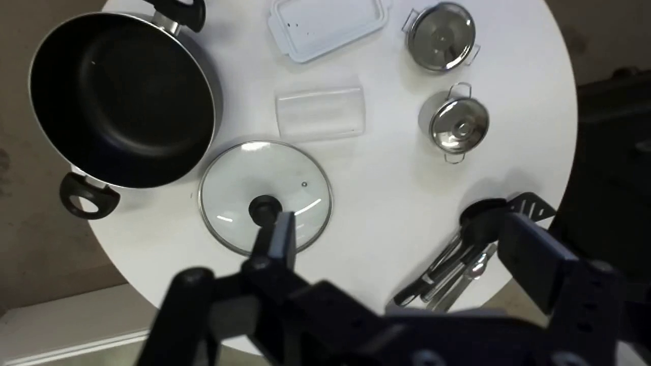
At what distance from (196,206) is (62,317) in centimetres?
137.4

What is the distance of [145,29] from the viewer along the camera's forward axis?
56.3 centimetres

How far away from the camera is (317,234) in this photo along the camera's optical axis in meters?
0.735

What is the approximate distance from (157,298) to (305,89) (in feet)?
1.762

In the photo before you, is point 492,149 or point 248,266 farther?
point 492,149

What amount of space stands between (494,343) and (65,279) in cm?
197.3

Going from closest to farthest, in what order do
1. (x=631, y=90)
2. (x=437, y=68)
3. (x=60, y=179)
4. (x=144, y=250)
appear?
(x=437, y=68) < (x=144, y=250) < (x=631, y=90) < (x=60, y=179)

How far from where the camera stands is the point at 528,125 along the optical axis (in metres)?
0.649

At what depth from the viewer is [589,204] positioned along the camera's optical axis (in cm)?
101.2

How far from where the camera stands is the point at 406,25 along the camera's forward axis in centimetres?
56.8

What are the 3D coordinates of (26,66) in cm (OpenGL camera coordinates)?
(-101.5, 39.6, -126.3)

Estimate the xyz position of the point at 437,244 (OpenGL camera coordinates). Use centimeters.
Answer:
(22.5, -12.3, -75.6)

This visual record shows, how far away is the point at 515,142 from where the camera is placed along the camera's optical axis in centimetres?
66.3

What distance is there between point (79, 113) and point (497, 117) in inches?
26.96

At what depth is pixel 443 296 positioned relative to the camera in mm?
745

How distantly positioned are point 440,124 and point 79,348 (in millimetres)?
1636

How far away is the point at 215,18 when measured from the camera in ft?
1.855

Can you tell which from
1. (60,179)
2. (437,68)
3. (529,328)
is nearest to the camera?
(529,328)

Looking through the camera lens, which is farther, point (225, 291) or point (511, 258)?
point (511, 258)

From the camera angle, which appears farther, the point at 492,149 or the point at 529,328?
the point at 492,149

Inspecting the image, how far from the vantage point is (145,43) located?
22.67 inches

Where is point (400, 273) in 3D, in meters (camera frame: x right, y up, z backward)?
(0.155, -0.188, -0.783)

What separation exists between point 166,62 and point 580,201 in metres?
1.078
